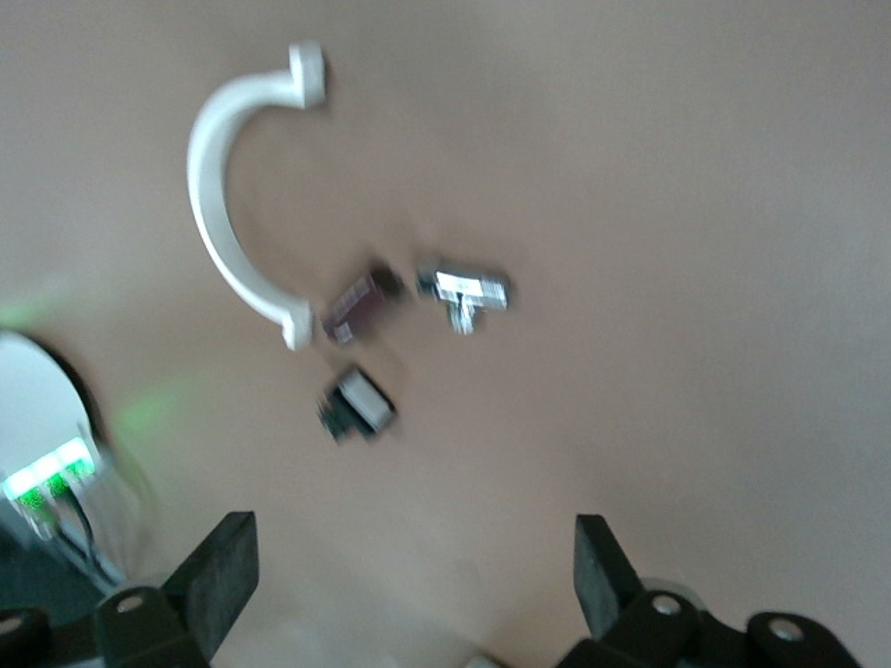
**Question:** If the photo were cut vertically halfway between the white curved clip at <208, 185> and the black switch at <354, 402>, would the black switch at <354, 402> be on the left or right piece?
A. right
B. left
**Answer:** A. right

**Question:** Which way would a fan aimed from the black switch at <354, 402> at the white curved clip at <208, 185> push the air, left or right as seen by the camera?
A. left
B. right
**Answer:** A. left

